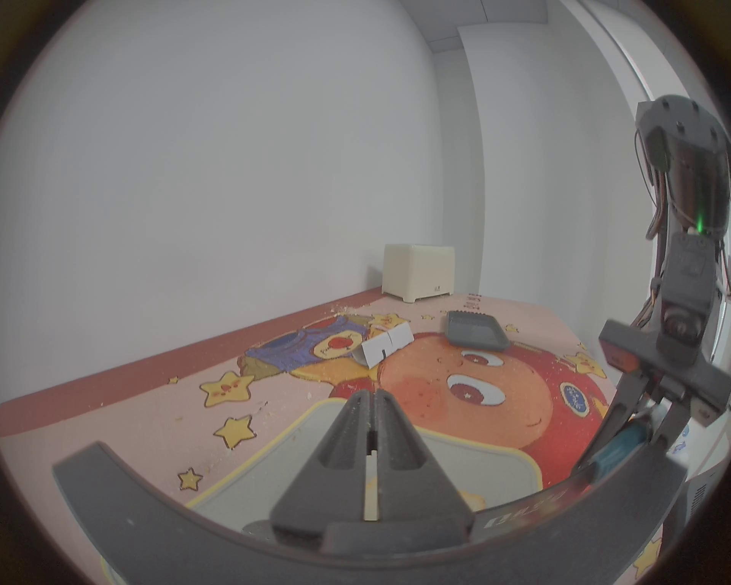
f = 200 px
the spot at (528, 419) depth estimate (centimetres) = 13.7
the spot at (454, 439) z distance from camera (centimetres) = 12.9
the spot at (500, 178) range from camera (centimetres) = 100.9
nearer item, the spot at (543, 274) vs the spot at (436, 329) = spot at (436, 329)
